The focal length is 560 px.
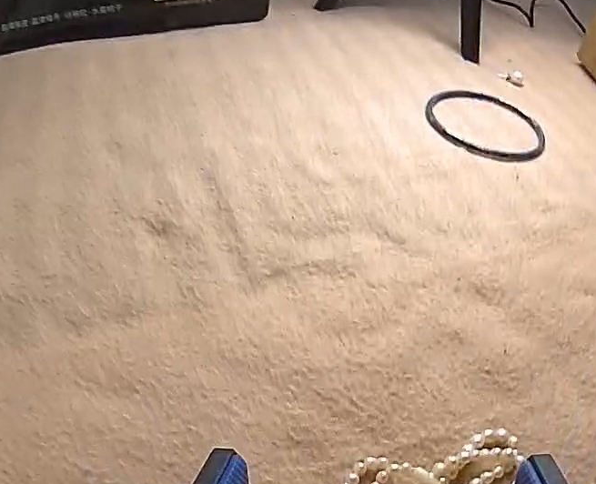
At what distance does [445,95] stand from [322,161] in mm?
113

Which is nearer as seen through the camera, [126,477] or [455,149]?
[126,477]

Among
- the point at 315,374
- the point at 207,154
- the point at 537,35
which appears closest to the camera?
the point at 315,374

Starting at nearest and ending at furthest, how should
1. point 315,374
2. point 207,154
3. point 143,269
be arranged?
1. point 315,374
2. point 143,269
3. point 207,154

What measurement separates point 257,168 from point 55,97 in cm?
13.3

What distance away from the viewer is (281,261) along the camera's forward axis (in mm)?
220

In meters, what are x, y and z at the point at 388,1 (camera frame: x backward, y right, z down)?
(-0.435, 0.069, -0.203)

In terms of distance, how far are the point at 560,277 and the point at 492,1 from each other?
0.356m

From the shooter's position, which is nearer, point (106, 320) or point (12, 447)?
point (12, 447)

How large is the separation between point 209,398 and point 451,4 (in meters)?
0.421

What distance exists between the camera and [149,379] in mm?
178

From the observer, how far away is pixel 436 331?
20.2 centimetres

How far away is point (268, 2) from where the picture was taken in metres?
0.404

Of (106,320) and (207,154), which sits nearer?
(106,320)

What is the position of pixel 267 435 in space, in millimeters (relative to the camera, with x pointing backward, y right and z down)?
(-167, -11, 60)

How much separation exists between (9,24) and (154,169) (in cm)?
19.0

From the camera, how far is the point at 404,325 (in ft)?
0.664

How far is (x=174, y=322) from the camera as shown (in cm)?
19.5

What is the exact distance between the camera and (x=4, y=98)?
289 millimetres

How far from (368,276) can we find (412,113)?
0.129m

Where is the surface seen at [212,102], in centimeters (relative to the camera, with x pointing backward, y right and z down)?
(-29.5, -4.7, -7.6)

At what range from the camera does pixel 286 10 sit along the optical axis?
0.395 m

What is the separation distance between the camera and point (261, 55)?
1.106ft
